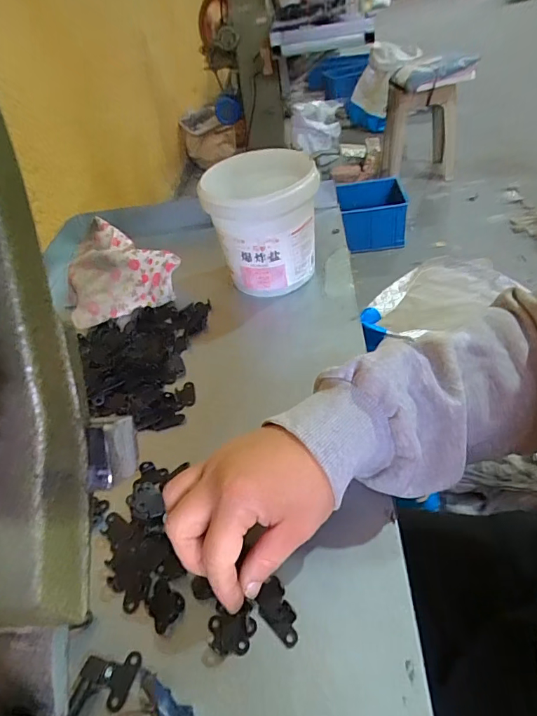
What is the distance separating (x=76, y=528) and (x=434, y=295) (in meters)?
0.918

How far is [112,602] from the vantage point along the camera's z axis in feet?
0.958

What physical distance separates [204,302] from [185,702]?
1.232 feet

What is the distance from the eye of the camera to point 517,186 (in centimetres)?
235.4

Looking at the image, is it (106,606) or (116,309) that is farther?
(116,309)

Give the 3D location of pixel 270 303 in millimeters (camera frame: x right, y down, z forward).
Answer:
(3, -62, 498)

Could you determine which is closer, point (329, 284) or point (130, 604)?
point (130, 604)

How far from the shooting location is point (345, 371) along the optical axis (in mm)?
292

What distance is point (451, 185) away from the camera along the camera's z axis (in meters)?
2.457

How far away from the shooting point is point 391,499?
0.310 metres

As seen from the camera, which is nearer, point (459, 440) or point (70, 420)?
point (70, 420)

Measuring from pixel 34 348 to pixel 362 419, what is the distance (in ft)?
0.659

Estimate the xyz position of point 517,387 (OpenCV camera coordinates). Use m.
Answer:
(0.171, 0.020, 0.302)

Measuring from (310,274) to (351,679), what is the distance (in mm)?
382

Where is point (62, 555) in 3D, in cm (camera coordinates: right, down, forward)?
(-6.3, 6.0, 13.4)

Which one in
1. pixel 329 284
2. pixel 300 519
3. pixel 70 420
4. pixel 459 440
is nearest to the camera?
pixel 70 420

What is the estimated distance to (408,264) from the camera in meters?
2.014

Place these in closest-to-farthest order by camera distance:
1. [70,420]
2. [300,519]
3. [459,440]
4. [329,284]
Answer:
[70,420] < [300,519] < [459,440] < [329,284]

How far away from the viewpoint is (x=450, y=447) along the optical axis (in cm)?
28.7

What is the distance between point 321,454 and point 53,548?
0.521 ft

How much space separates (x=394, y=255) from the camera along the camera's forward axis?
2.040 metres

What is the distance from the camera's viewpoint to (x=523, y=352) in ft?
1.003

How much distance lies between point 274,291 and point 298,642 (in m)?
0.346
